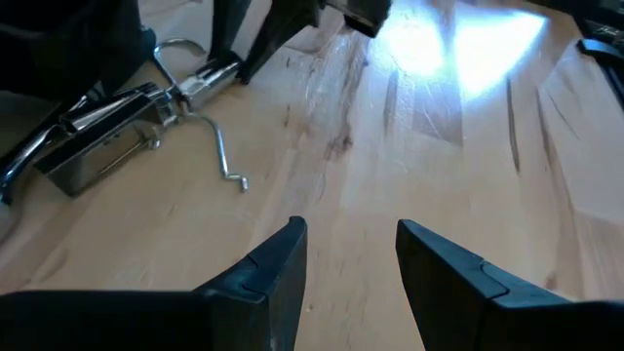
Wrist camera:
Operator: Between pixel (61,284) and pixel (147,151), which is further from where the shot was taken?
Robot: Pixel (147,151)
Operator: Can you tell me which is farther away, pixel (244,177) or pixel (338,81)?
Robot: Pixel (338,81)
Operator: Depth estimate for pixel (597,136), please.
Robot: 29.6 centimetres
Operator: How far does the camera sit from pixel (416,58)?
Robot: 31.6 centimetres
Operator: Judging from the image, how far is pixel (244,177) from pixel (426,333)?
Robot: 14.3 centimetres
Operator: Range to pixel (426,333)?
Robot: 8.2 centimetres
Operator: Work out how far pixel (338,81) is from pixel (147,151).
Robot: 16.0 centimetres
